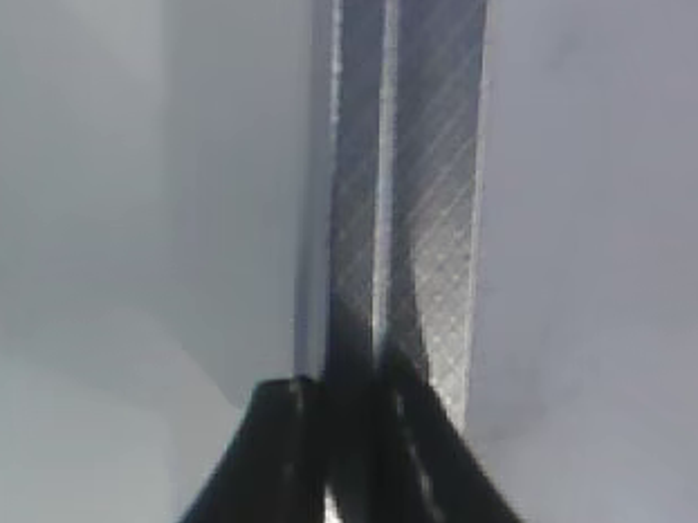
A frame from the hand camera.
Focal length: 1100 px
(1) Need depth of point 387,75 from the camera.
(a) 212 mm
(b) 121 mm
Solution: (b)
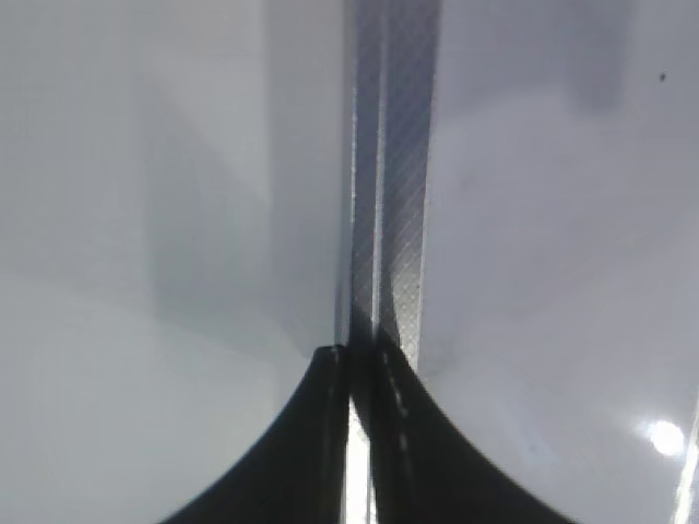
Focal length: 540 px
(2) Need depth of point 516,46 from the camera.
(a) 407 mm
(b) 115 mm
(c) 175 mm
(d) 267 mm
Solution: (b)
